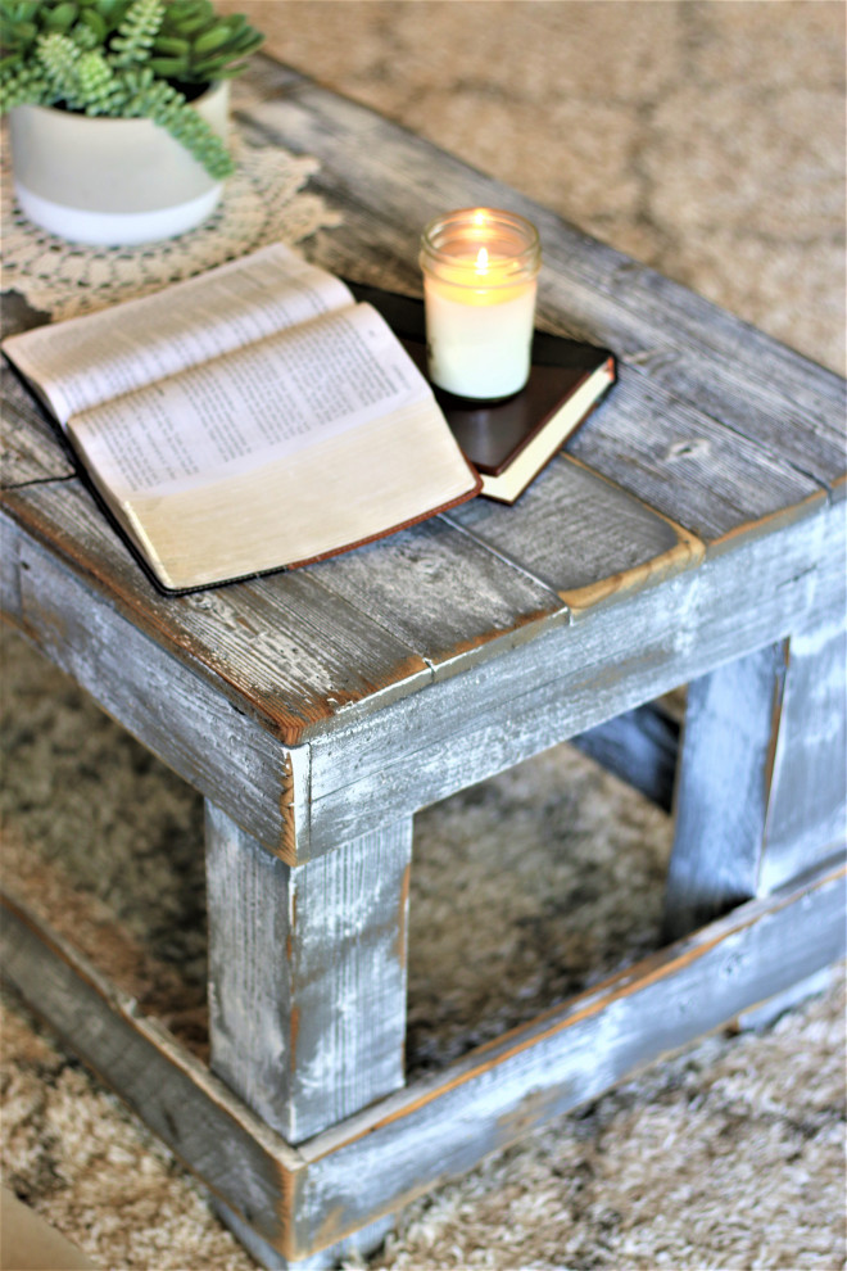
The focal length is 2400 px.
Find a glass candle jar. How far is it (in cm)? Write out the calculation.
Location: (479, 301)
Opposite edges: (479, 398), (481, 208)
Apparent size = √((481 - 479)² + (398 - 208)²) = 190 px
Physical size ≈ 11.2 cm
Depth = focal length · physical size / apparent size = 2400 · 11.2 / 190 = 141.5 cm
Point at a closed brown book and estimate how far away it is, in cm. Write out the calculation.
Location: (516, 416)
Opposite edges: (352, 288), (573, 432)
Apparent size = √((573 - 352)² + (432 - 288)²) = 264 px
Physical size ≈ 15.6 cm
Depth = focal length · physical size / apparent size = 2400 · 15.6 / 264 = 141.8 cm
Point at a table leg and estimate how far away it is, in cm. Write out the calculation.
Location: (307, 973)
Opposite edges: (307, 863), (309, 1135)
Apparent size = √((309 - 307)² + (1135 - 863)²) = 272 px
Physical size ≈ 15.4 cm
Depth = focal length · physical size / apparent size = 2400 · 15.4 / 272 = 135.9 cm
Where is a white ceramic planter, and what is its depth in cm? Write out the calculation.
Location: (112, 175)
Opposite edges: (14, 170), (222, 185)
Apparent size = √((222 - 14)² + (185 - 170)²) = 209 px
Physical size ≈ 14.0 cm
Depth = focal length · physical size / apparent size = 2400 · 14.0 / 209 = 160.8 cm
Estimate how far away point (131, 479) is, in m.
1.342
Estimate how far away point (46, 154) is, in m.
1.595
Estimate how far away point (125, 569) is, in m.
1.313
